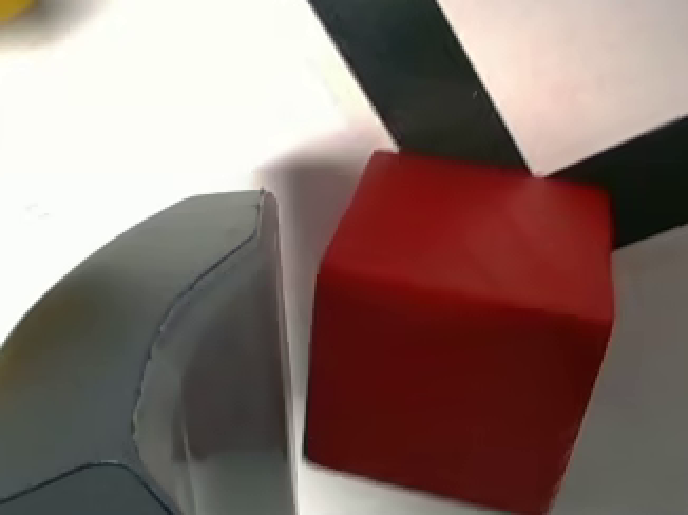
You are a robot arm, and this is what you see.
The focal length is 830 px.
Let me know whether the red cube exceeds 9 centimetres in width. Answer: no
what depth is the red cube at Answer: 10.7 centimetres
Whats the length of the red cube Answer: 5.4 centimetres
